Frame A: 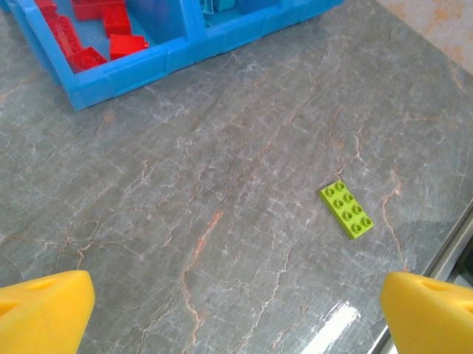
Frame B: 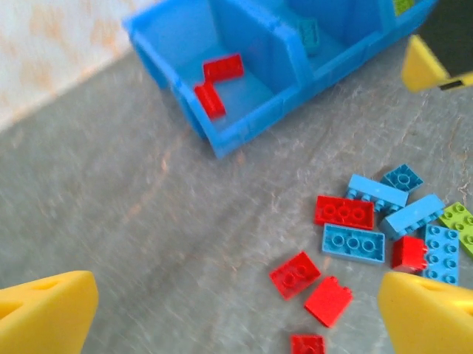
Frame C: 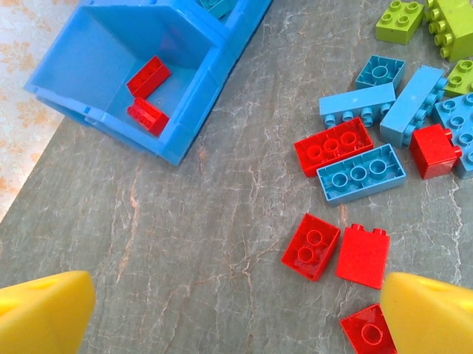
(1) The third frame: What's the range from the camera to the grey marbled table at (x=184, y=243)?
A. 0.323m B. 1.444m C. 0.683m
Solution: A.
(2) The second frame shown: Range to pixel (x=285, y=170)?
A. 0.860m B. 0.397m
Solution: B.
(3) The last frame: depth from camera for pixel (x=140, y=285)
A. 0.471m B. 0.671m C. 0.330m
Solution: C.
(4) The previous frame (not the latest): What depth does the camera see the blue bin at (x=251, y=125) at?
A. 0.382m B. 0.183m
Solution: A.
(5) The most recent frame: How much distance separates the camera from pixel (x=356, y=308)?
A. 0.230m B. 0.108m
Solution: A.
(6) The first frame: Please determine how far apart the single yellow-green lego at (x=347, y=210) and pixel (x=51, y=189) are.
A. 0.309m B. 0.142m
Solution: A.
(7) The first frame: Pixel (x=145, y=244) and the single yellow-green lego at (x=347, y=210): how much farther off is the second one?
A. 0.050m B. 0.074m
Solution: A.
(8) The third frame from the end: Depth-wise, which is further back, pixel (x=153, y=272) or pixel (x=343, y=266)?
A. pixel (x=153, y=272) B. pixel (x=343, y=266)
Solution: B.
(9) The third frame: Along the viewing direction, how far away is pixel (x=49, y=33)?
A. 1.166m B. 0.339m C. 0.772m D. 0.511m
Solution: D.
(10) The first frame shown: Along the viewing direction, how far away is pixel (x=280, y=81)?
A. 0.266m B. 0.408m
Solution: B.
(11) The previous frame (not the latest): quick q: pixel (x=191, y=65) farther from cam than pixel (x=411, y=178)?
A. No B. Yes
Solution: B.
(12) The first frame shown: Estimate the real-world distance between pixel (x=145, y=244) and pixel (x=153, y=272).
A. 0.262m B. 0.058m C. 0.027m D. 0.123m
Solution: C.
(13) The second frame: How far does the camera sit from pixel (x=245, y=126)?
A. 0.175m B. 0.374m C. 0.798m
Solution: B.
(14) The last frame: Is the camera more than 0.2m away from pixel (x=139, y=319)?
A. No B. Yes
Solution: B.
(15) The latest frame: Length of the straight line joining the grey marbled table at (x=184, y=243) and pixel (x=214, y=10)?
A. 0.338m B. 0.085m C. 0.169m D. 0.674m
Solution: A.
